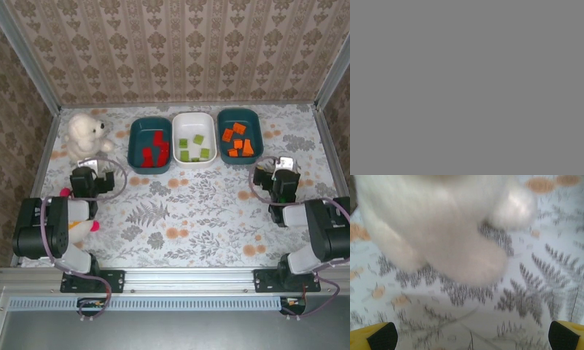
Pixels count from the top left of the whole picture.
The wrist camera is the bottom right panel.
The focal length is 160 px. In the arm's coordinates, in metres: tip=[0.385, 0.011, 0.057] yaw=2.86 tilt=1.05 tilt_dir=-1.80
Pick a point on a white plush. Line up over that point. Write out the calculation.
White plush: pixel (444, 227)
Spot straight below the gripper: (477, 341)
Offset right in the image: about -0.013 m
Offset up in the image: about 0.053 m
Image right, in the arm's axes = (cos(yaw), sin(yaw)) = (cos(2.86), sin(2.86)) = (-0.961, 0.278)
Image up, in the arm's axes = (-sin(yaw), cos(yaw)) = (-0.278, -0.961)
Move = offset right * image right + offset up * image up = -0.013 * (-0.961, 0.278) + 0.053 * (-0.278, -0.961) = (-0.002, -0.055) m
New position = tip + move = (0.385, 0.011) + (-0.002, -0.055) = (0.383, -0.044) m
Length of the move = sqrt((-0.002)^2 + (-0.055)^2) = 0.055 m
Lined up before moving (within 0.02 m)? 0.055 >= 0.02, so no
